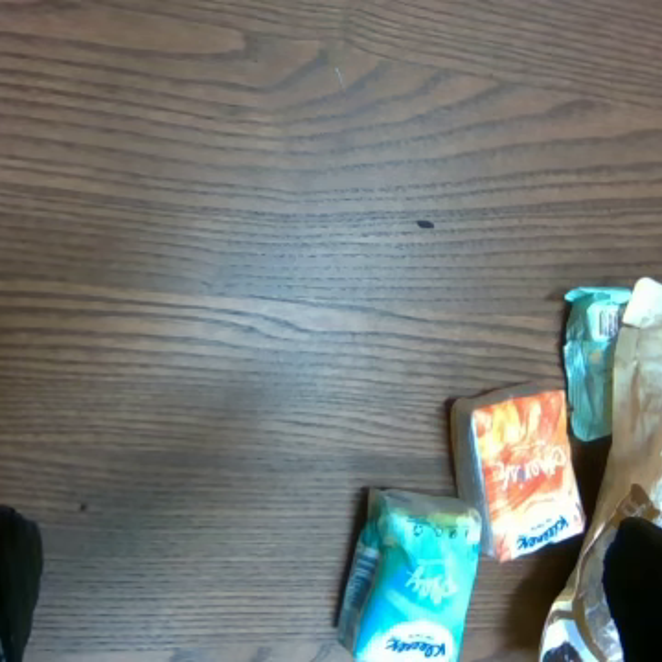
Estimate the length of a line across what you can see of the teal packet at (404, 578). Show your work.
Real size ≈ 5.4 cm
Endpoints: (352, 567), (470, 593)
Size in the image = √((470 - 352)² + (593 - 567)²) = 121 px
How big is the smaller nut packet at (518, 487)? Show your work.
Real size ≈ 7.7 cm
Endpoints: (503, 391), (528, 552)
Size in the image = √((528 - 503)² + (552 - 391)²) = 163 px
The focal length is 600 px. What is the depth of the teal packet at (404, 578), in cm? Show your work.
Depth = focal length × real size / size in the image = 600 × 5.4 / 121 = 26.8 cm
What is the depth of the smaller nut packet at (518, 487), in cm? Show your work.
Depth = focal length × real size / size in the image = 600 × 7.7 / 163 = 28.3 cm
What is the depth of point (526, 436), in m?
0.279
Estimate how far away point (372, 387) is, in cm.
28.9
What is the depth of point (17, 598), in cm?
9.4
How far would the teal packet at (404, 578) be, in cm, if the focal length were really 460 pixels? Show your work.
Depth = focal length × real size / size in the image = 460 × 5.4 / 121 = 20.5 cm
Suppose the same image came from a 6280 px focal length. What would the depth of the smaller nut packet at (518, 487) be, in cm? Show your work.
Depth = focal length × real size / size in the image = 6280 × 7.7 / 163 = 296.7 cm
